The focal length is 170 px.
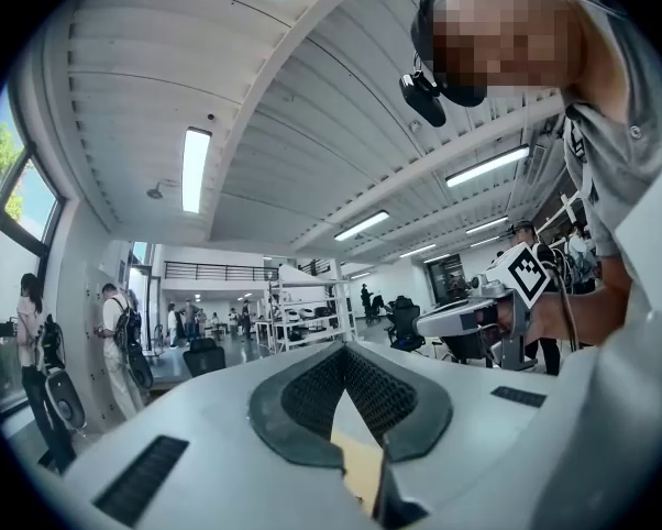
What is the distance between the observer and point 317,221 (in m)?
3.10

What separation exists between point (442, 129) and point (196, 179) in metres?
2.60

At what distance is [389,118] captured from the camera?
122.9 cm

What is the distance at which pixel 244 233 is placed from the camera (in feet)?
10.23

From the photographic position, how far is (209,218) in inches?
83.37

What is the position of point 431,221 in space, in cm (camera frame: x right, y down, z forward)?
(231.7, -100.3, 337.9)

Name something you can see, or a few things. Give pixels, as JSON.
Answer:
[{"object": "shelves", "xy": [305, 309]}]

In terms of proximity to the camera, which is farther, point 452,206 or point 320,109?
point 452,206

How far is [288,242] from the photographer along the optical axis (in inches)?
152.84

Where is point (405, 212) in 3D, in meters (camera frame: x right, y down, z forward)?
(1.564, -1.108, 3.217)

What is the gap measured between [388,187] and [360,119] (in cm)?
109.7

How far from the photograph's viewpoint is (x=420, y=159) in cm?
175.5

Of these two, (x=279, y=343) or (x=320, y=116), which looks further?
(x=279, y=343)

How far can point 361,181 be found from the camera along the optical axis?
7.158ft

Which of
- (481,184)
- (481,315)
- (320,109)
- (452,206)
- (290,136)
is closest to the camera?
(481,315)

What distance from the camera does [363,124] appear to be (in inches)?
51.60

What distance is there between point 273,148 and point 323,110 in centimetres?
65.0

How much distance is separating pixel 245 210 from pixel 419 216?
11.520ft
